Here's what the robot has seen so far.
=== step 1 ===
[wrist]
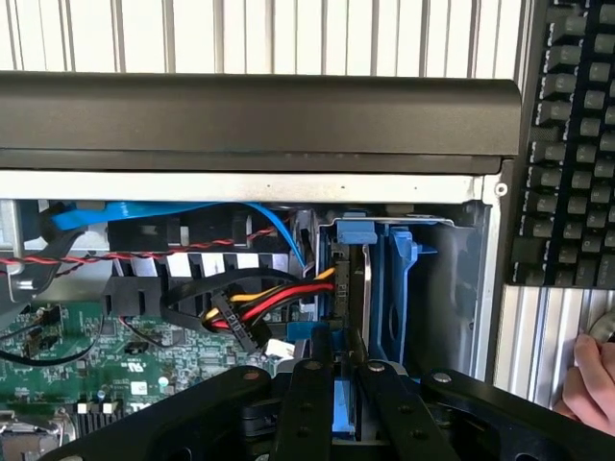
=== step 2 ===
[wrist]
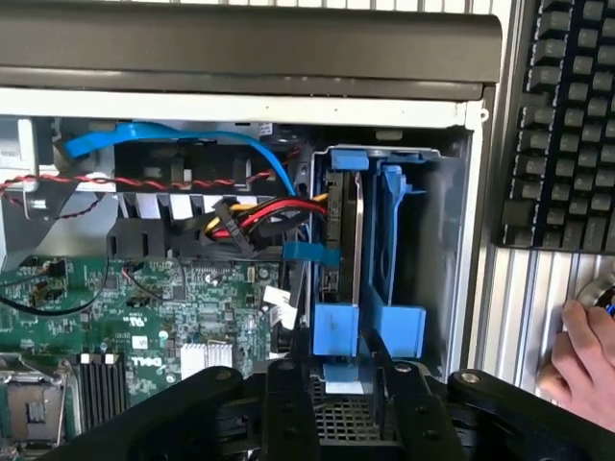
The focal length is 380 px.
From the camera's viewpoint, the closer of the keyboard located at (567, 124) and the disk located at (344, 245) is the disk.
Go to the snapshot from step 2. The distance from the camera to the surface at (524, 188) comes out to 11.7 inches.
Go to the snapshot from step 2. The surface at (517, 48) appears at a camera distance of 12.2 inches.
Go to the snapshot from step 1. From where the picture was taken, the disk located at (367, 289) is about 6.9 inches away.
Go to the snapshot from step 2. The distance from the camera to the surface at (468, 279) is 6.8 inches.
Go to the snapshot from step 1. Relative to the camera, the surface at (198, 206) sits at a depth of 6.5 inches.
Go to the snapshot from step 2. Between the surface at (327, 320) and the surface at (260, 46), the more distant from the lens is the surface at (327, 320).
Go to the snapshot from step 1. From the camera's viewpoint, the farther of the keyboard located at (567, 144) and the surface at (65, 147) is the keyboard located at (567, 144).
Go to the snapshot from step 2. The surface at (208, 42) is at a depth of 5.9 inches.
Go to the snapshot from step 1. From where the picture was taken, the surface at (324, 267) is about 6.8 inches away.
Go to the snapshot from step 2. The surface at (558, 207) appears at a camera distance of 11.9 inches.
